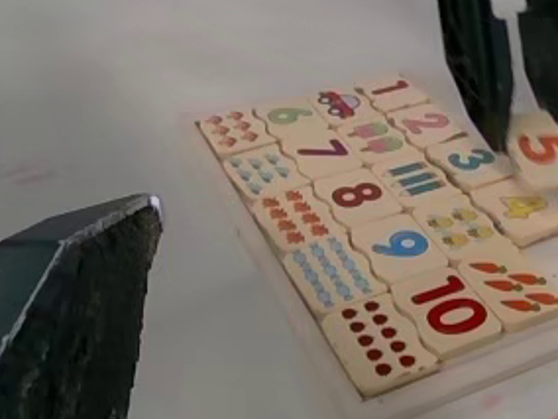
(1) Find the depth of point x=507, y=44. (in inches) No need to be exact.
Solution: approx. 12 inches
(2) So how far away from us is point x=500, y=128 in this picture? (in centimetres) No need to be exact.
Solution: approx. 32 centimetres
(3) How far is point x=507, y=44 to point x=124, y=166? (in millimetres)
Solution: approx. 177 millimetres
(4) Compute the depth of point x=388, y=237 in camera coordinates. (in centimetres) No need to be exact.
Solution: approx. 30 centimetres
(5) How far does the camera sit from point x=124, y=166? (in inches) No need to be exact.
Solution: approx. 14 inches
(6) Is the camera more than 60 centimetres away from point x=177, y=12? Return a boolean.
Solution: false
